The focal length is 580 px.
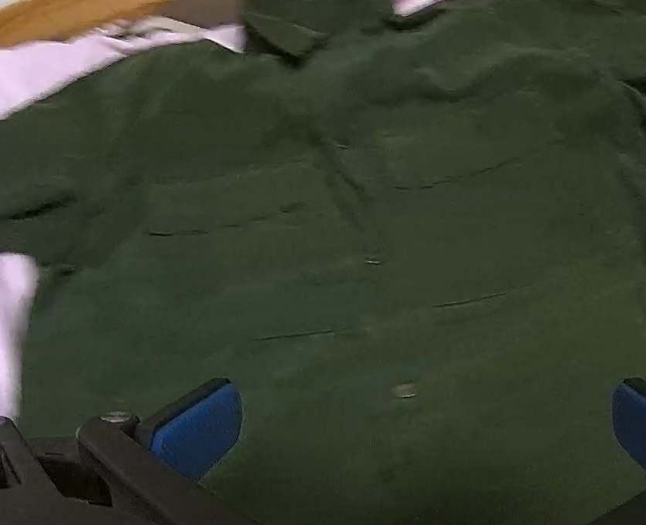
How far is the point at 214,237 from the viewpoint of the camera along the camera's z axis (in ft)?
1.462

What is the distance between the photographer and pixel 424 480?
0.889 feet

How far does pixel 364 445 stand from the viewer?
0.977ft

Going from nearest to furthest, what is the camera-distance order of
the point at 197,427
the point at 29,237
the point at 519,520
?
the point at 197,427
the point at 519,520
the point at 29,237

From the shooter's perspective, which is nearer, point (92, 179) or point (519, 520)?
point (519, 520)

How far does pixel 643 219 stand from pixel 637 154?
2.38 inches

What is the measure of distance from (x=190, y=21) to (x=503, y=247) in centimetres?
44.9

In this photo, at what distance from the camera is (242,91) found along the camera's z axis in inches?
19.75

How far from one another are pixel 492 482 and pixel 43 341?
12.02 inches

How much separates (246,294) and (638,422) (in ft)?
1.041

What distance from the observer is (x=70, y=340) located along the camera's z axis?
379mm

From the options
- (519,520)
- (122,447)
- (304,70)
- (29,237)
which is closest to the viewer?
(122,447)

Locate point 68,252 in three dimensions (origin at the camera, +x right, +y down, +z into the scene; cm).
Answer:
(-20.4, -0.6, 43.1)

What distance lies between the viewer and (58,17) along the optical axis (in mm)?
587

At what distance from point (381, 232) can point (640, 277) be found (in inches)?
7.41

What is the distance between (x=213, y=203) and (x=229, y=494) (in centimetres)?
25.1

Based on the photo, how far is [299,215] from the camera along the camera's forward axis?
0.451 meters

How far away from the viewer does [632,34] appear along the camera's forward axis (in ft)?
1.434

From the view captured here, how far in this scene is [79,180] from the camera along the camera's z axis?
0.456 meters

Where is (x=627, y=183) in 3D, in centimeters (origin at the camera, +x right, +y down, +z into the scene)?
(22.5, -5.9, 38.9)

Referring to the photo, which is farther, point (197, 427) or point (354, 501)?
point (354, 501)

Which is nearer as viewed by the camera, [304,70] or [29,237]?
[29,237]

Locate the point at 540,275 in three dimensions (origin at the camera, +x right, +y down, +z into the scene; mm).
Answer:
(143, 9, 366)
